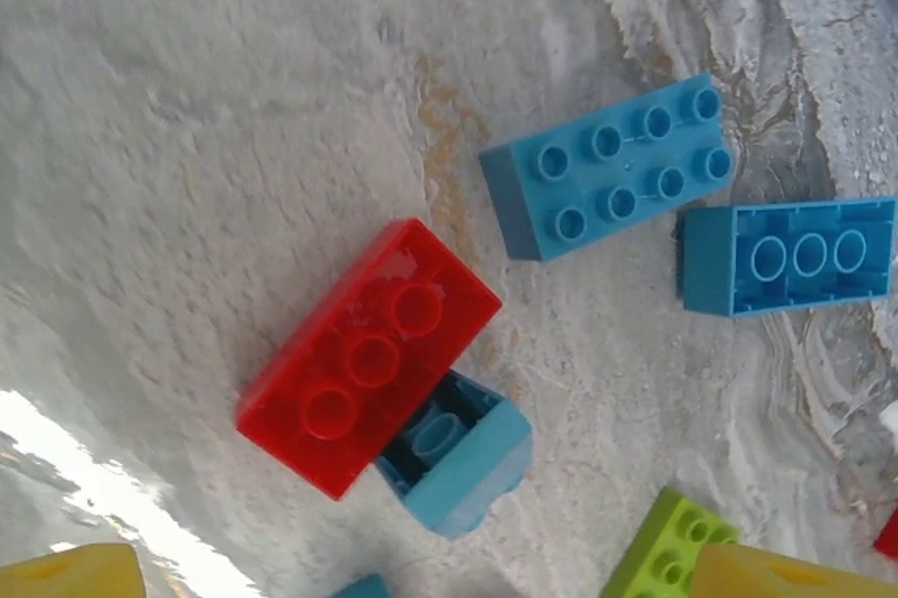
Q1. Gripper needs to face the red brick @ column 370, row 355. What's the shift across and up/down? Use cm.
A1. 1.1 cm left and 0.7 cm up.

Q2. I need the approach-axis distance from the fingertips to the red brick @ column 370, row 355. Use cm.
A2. 6.2 cm.

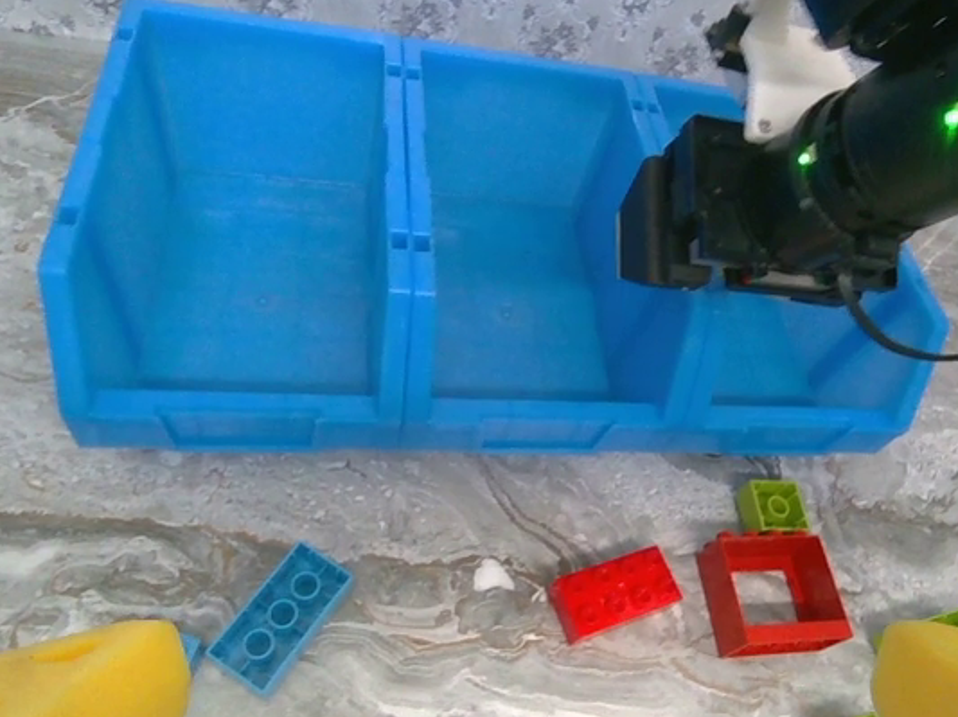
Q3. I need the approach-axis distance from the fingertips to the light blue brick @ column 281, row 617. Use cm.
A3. 17.5 cm.

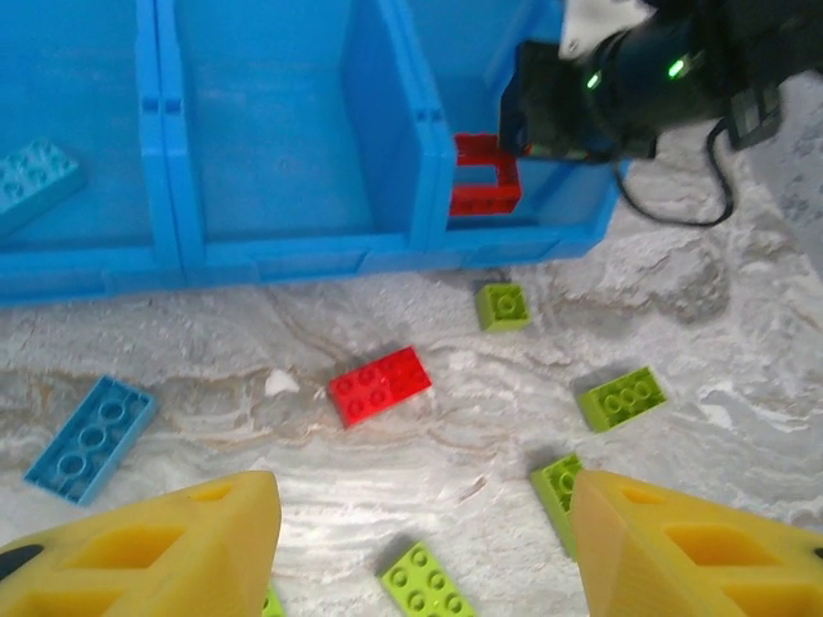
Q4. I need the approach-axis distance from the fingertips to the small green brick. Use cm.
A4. 28.6 cm.

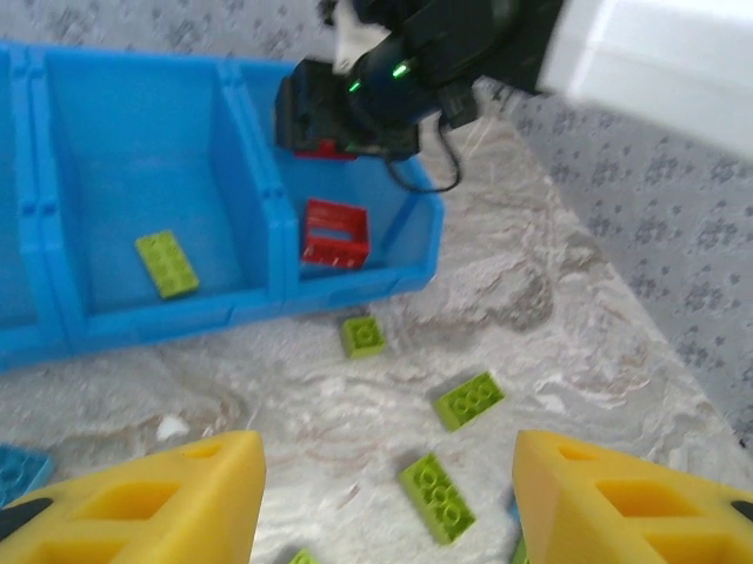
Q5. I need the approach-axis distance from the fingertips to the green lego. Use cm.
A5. 19.2 cm.

